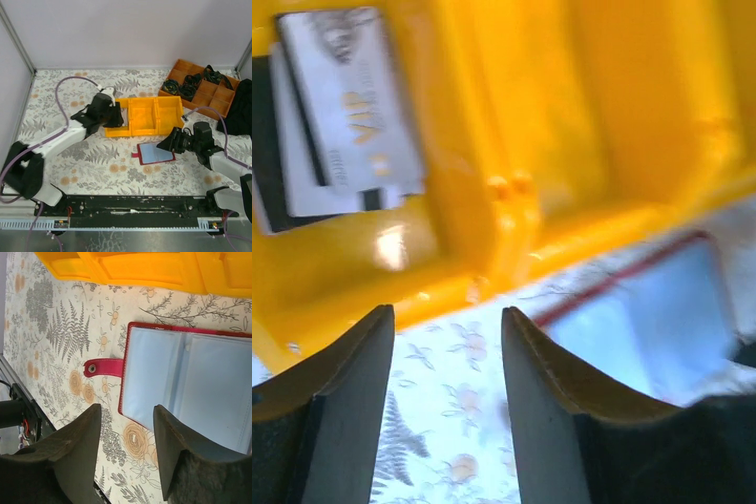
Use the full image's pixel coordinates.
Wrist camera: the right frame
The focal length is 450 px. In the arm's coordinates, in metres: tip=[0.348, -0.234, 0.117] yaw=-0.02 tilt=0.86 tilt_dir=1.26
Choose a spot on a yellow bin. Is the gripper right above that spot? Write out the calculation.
Yellow bin: at (596, 126)
Spot straight below the gripper: (396, 283)
Offset right in the picture ≈ 0.132 m
Offset up in the picture ≈ 0.094 m
Picture right, in the arm's axes = (cos(yaw), sin(yaw)) = (cos(-0.02), sin(-0.02)) = (1.000, -0.020)
Picture up, in the arm's axes = (-sin(yaw), cos(yaw)) = (0.020, 1.000)
Move = offset right · picture right + offset up · picture up = 0.132 · (1.000, -0.020) + 0.094 · (0.020, 1.000) = (0.134, 0.091) m
New position = tip + move = (0.348, -0.234) + (0.134, 0.091) = (0.482, -0.143) m
Distance to move = √(0.134² + 0.091²) = 0.162 m
Lined up (within 0.02 m)? 0.162 ≥ 0.02, so no
